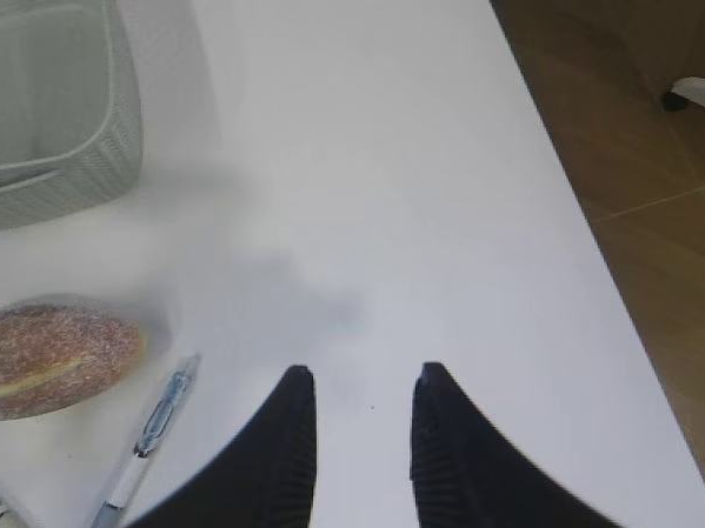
- How far off are the gripper fingertips from the bread, in inches? Tell me briefly.
- approx 10.6 inches
